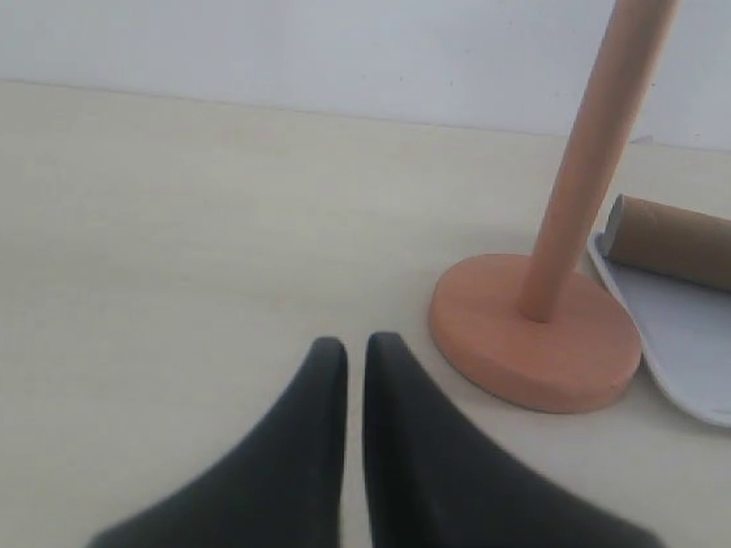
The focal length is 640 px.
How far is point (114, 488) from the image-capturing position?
299 millimetres

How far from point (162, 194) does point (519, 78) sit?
15.16 inches

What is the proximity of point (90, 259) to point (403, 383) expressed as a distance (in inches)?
15.30

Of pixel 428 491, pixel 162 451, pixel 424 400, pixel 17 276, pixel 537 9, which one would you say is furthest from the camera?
pixel 537 9

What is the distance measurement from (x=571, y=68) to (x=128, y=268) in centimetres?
48.4

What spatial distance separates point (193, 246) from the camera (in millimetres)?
458

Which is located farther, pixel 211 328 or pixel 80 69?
pixel 80 69

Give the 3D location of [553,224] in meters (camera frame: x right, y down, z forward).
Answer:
(0.104, -0.028, 0.356)

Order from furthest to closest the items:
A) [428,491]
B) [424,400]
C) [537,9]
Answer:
[537,9] → [424,400] → [428,491]

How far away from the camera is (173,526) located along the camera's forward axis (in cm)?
5.9

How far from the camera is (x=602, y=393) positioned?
36.3 cm

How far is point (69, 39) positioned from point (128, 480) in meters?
0.508

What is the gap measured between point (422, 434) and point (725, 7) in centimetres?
70.0

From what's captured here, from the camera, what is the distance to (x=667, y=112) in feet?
2.269

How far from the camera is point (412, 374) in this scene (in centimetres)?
10.0

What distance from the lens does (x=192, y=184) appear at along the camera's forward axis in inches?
20.92

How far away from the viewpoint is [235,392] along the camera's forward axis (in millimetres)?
352

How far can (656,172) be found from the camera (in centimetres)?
65.2

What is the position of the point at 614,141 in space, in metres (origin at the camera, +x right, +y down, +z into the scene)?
(0.121, -0.065, 0.314)

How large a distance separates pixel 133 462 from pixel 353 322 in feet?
0.506

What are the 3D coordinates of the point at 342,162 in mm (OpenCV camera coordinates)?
(-22, -105, 596)

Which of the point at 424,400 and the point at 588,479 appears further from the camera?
the point at 588,479
